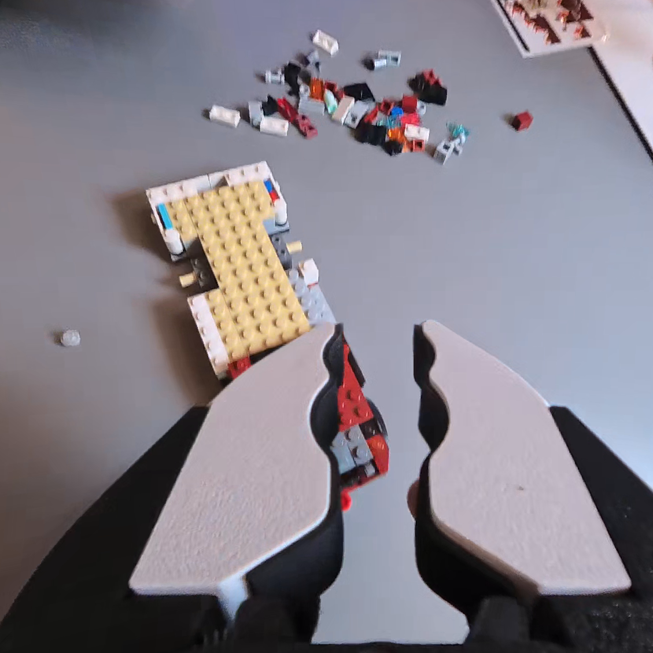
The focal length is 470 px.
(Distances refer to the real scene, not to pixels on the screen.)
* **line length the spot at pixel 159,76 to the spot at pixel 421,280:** 209mm.
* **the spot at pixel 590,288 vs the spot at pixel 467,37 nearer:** The spot at pixel 590,288.
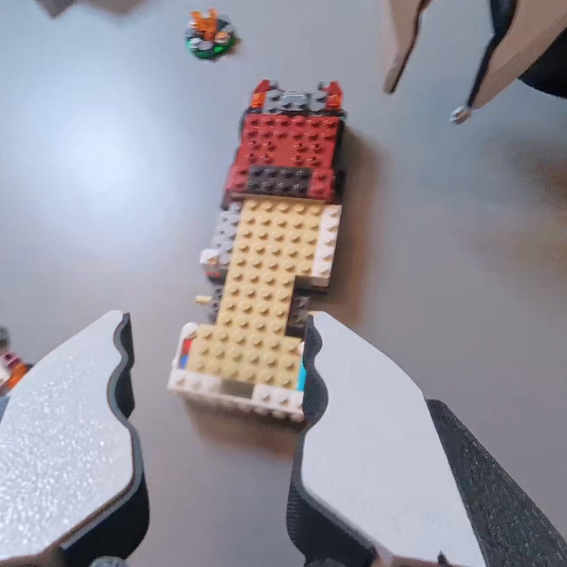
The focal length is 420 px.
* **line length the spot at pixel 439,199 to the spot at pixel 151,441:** 195mm.
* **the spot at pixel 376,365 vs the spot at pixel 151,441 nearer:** The spot at pixel 376,365.
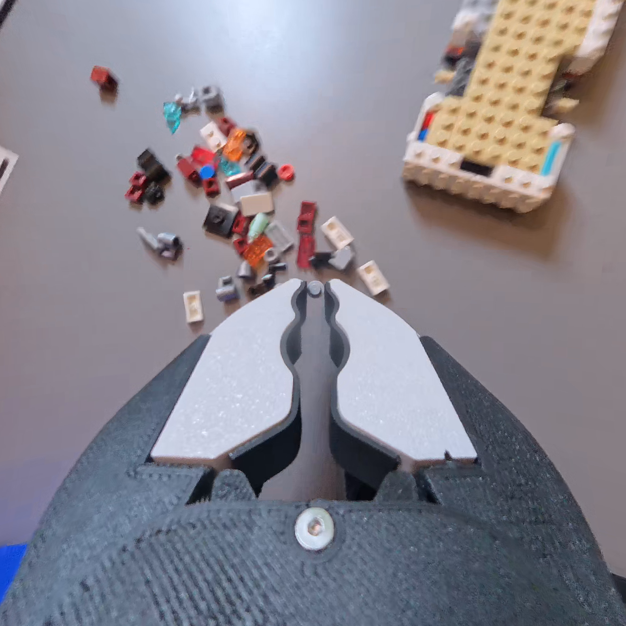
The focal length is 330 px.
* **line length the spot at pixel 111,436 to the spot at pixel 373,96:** 190mm.
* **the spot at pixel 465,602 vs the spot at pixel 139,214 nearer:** The spot at pixel 465,602.
